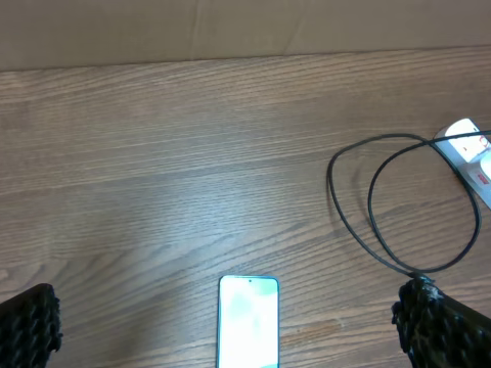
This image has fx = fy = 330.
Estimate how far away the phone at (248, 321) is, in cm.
41.4
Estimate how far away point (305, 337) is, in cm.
42.0
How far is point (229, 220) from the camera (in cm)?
43.9
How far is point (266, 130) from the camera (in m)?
0.480
